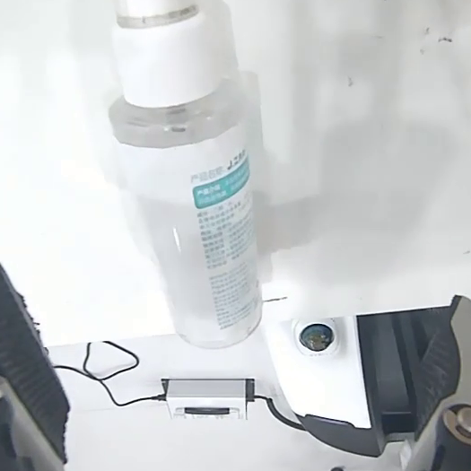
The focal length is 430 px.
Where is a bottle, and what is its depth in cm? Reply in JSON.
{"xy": [178, 118], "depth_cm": 11.5}
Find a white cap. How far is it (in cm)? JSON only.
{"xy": [165, 47], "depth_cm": 10.4}
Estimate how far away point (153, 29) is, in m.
0.102
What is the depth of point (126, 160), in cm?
12.2
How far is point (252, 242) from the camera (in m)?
0.151
